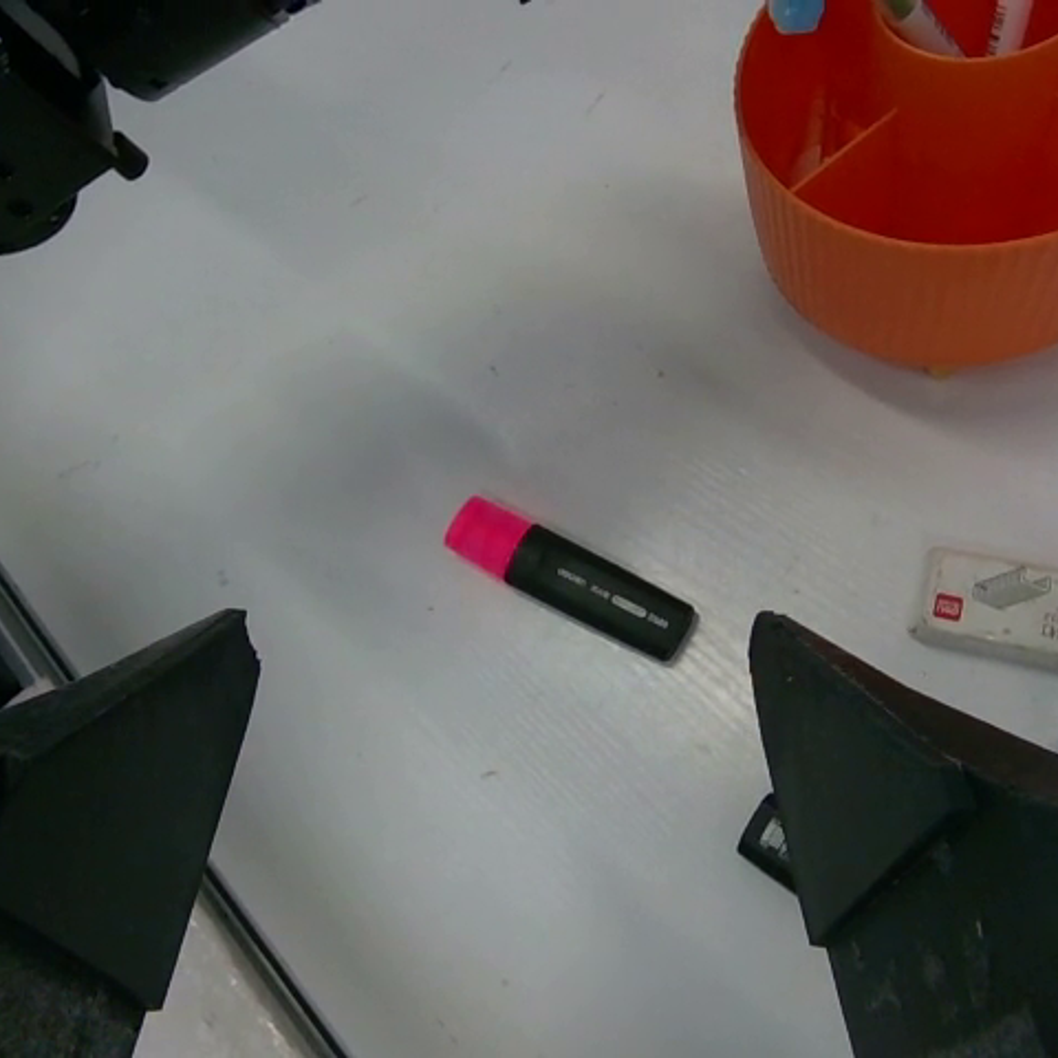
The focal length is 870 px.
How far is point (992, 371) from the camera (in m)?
0.323
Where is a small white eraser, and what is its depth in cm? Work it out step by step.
Location: (995, 607)
Edges: (1003, 658), (1021, 562)
Size in the image = √((1021 - 1003)² + (658 - 562)²) = 98 px
True size ≈ 3.2 cm
Distance = focal length × true size / size in the image = 870 × 3.2 / 98 = 28.4 cm
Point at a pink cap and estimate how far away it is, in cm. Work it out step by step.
Location: (486, 534)
Edges: (471, 560), (500, 508)
Size in the image = √((500 - 471)² + (560 - 508)²) = 60 px
True size ≈ 2.4 cm
Distance = focal length × true size / size in the image = 870 × 2.4 / 60 = 34.8 cm
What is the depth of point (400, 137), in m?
0.467
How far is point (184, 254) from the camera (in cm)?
49.2
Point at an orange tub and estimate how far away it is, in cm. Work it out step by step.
Location: (957, 210)
Edges: (977, 60), (977, 364)
Size in the image = 364 - 60 = 304 px
True size ≈ 9.8 cm
Distance = focal length × true size / size in the image = 870 × 9.8 / 304 = 28.0 cm
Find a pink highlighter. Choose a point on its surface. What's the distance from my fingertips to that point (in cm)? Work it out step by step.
Where the fingertips would meet: pixel (498, 634), depth ≈ 14.9 cm
Pink highlighter: pixel (554, 571), depth ≈ 33.7 cm
Forward = object depth - fingertip depth = 33.7 - 14.9 = 18.8 cm
Right of the fingertips ≈ 1.4 cm
Down from the fingertips ≈ 0.0 cm
Distance = √(forward² + right² + down²) = √(18.8² + 1.4² + 0.0²) = 18.9 cm
